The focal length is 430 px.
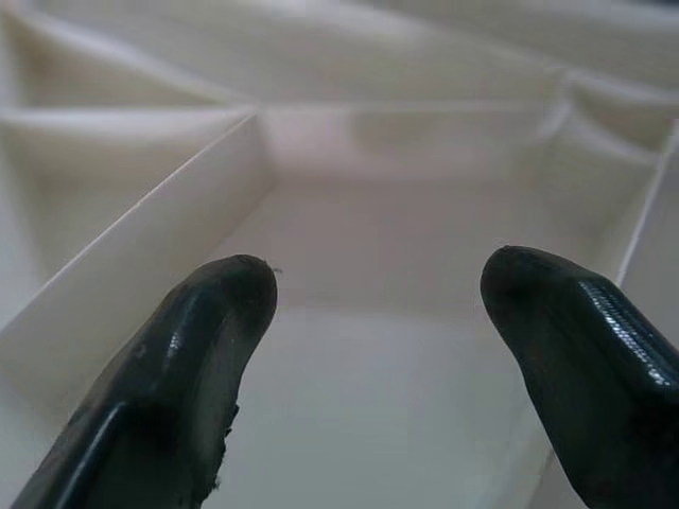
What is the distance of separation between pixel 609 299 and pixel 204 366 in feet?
0.204

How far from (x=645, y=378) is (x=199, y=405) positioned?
60 millimetres

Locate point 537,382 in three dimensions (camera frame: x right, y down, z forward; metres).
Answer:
(0.036, 0.024, 0.080)

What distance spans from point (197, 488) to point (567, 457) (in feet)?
0.196

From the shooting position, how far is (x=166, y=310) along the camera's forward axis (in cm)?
6.9

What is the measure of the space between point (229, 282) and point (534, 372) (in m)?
0.060

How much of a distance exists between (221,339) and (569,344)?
0.055m

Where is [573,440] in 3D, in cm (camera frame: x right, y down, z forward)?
(3.7, 3.0, 6.9)

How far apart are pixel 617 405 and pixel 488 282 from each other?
0.044m

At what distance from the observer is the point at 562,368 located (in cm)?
7.0

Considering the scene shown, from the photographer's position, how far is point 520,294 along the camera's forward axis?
0.085 m

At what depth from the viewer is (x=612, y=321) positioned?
0.063 m

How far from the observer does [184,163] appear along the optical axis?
0.243m

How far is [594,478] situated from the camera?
65 millimetres

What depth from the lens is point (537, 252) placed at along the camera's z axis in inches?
3.52

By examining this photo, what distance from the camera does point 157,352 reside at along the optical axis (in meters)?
0.060

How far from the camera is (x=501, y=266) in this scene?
0.311ft

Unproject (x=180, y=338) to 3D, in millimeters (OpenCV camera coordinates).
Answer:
(-23, 12, 63)
